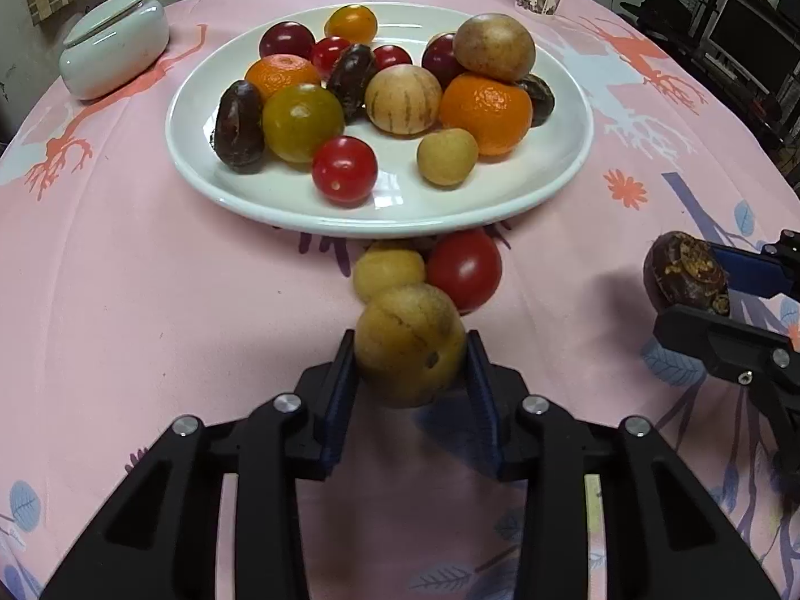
Input: Which direction, as seen by the camera, would carry the dark purple fruit at 685,275 toward the red tomato at 467,267 rather than away from it: right or left?
Output: left
Input: If this image were projected onto a see-through screen, is the white plate at 552,185 on the right or left for viewers behind the screen?
Output: left
Input: If a gripper meant to grasp the leftmost of the small yellow fruit at 388,270 or the dark purple fruit at 685,275 in the image slipped onto the other one, which did it end up grasping?
Output: the dark purple fruit
